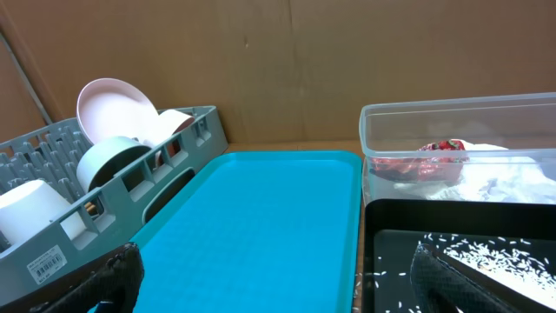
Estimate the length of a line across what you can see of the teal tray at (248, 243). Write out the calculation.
True size: about 30.4 cm
Edges: (139, 232), (358, 232)
Size in pixels = 358 - 139 = 219 px
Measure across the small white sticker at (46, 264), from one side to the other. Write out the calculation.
True size: about 2.3 cm
Edges: (41, 256), (53, 273)
Size in pixels = sqrt((53 - 41)^2 + (273 - 256)^2) = 21 px
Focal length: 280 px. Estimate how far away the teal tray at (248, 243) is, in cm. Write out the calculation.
Distance = focal length * true size / size in pixels = 280 * 30.4 / 219 = 38.9 cm
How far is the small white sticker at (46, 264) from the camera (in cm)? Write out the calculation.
Distance = focal length * true size / size in pixels = 280 * 2.3 / 21 = 30.7 cm
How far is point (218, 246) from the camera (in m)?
0.37
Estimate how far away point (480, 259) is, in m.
0.29
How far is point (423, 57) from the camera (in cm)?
51.1
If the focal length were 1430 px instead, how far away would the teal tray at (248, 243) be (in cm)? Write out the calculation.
Distance = focal length * true size / size in pixels = 1430 * 30.4 / 219 = 198.5 cm
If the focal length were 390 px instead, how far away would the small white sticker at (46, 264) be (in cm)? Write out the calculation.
Distance = focal length * true size / size in pixels = 390 * 2.3 / 21 = 42.7 cm
